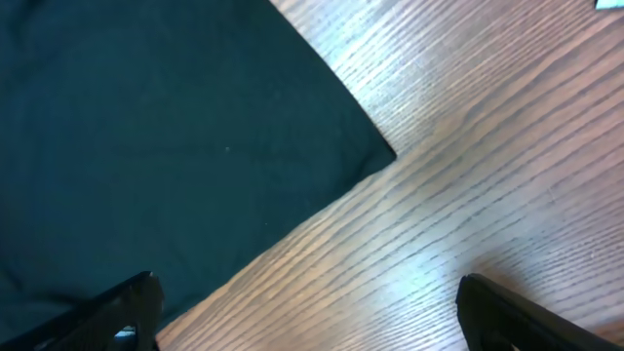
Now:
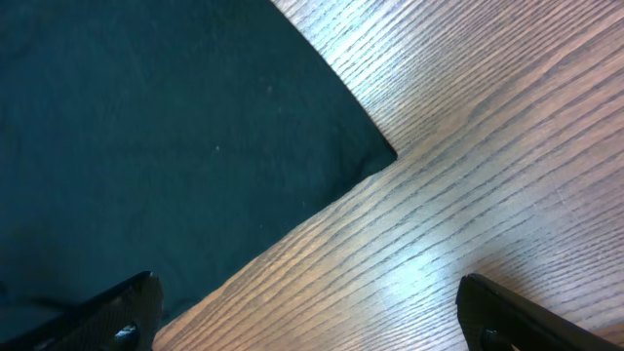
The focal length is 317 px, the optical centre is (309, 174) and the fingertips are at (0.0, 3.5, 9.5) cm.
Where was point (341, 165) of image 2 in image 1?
[343, 165]
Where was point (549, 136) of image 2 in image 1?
[540, 138]
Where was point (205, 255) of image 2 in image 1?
[212, 252]
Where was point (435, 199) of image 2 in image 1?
[433, 198]
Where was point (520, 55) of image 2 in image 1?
[510, 61]
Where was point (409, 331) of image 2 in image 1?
[410, 328]
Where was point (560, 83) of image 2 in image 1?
[548, 88]
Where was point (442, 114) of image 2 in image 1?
[438, 117]
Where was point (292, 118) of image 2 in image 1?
[296, 120]
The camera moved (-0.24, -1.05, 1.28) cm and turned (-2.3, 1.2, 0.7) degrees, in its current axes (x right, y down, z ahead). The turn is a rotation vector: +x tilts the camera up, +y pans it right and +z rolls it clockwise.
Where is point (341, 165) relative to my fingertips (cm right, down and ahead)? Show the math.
Match in image 1: (343, 165)
Lens distortion: small
Corrected for the turn = (343, 165) rotated by (2.3, -1.2, -0.7) degrees = (336, 152)
Disparity in y = 152 - 165 = -13 px
Pixels from centre = 152 - 174 = -22 px
Depth = (focal length * move down - pixels from centre * move ahead) / disparity = (317 * (-1.05) - (-22) * 1.28) / (-13) = (-332.85 - (-28.16)) / (-13) = -304.69 / (-13) = 23.4 cm
Right of the camera = (x - centre x) * depth / focal length = (341 - 309) * 23.4 / 317 = 2.4 cm
Down from the camera = (y - centre y) * depth / focal length = (165 - 174) * 23.4 / 317 = -0.7 cm
Offset = (right, down, depth) - fingertips = (2.4, -0.7, 23.4) - (0.0, 3.5, 9.5) = (2.4, -4.2, 13.9) cm
Between the fingers? no
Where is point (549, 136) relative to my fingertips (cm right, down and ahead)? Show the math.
Match in image 1: (540, 138)
Lens distortion: small
Corrected for the turn = (540, 138) rotated by (2.3, -1.2, -0.7) degrees = (531, 123)
Disparity in x = 531 - 549 = -18 px
Pixels from centre = 531 - 309 = 222 px
Depth = (focal length * move right - pixels from centre * move ahead) / disparity = (317 * (-0.24) - 222 * 1.28) / (-18) = (-76.08 - 284.16) / (-18) = -360.24 / (-18) = 20.0 cm
Right of the camera ~ 15.4 cm
Down from the camera ~ -2.4 cm
Offset = (right, down, depth) - fingertips = (15.4, -2.4, 20.0) - (0.0, 3.5, 9.5) = (15.4, -5.9, 10.5) cm
Between the fingers? no
